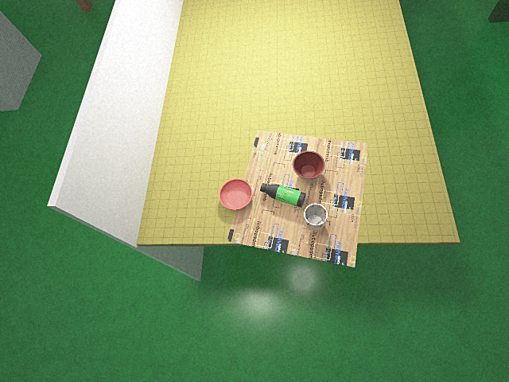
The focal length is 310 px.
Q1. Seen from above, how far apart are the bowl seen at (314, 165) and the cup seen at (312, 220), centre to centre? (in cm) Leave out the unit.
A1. 19.1

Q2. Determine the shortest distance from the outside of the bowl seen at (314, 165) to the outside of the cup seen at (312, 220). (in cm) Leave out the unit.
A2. 10.2

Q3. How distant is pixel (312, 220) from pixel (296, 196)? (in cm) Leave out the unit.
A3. 9.5

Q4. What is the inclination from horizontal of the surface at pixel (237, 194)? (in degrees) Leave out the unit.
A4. 0

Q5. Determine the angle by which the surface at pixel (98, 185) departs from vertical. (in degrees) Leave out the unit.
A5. 0

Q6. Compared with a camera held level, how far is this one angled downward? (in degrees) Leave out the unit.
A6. 64

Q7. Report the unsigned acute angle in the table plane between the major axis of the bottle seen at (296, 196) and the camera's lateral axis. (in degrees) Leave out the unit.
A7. 22

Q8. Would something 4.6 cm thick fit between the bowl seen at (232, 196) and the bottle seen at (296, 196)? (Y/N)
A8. N.

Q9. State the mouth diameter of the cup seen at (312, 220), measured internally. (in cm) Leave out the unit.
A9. 6.5

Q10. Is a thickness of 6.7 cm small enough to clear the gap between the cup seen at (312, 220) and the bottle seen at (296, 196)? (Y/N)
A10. N.

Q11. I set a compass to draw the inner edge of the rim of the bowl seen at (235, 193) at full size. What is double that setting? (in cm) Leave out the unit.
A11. 11.0

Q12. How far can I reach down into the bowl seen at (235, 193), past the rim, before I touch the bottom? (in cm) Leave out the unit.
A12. 2.6

